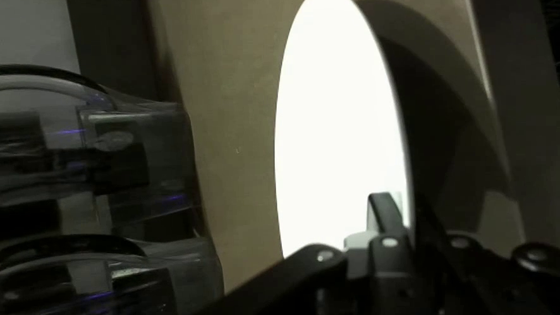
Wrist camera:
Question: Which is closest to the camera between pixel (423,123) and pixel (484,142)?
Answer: It looks like pixel (484,142) is nearer.

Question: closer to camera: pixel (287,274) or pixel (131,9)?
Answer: Pixel (287,274) is closest.

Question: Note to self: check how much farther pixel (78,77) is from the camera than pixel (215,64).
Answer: Pixel (78,77) sits 2.9 inches further back.

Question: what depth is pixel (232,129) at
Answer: Somewhere near 18.0 inches.

